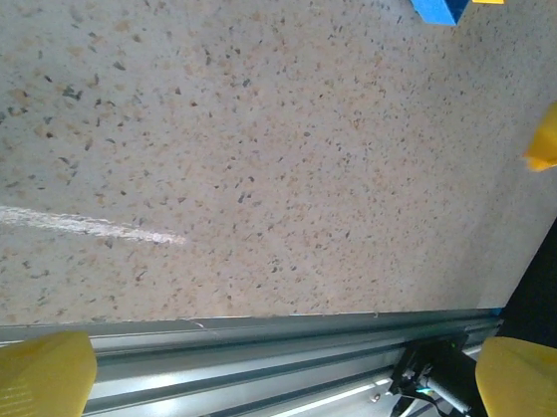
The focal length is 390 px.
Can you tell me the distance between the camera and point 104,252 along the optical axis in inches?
6.00

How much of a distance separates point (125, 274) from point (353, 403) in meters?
0.323

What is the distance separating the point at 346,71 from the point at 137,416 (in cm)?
21.1

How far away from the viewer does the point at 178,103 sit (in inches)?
5.81

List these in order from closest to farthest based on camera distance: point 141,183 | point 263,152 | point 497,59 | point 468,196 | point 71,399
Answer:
point 71,399, point 141,183, point 263,152, point 497,59, point 468,196

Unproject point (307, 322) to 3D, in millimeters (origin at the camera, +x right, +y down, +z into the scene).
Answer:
(22, 86, 289)

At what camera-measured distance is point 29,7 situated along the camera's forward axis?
10.8 cm

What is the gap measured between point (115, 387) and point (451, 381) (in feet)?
1.342

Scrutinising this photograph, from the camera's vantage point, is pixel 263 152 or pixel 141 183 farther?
pixel 263 152

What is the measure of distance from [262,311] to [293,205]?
0.069 m

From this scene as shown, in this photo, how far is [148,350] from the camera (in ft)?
0.668

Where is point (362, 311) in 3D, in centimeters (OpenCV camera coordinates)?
(7.0, 8.6, 32.3)

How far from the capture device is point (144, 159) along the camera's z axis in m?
0.148

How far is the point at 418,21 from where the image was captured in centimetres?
21.9

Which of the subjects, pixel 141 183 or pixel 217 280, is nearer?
pixel 141 183

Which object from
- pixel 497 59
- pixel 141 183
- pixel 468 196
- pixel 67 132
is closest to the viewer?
pixel 67 132

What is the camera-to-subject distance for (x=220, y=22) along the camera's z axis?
14.6 centimetres

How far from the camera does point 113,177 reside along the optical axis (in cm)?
14.3

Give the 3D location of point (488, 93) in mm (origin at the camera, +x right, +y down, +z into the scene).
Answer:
(171, -94, 313)

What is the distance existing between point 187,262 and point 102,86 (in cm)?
8.6

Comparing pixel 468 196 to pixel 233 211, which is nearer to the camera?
pixel 233 211

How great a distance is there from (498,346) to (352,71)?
0.155 metres

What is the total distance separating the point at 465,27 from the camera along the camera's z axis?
253 mm
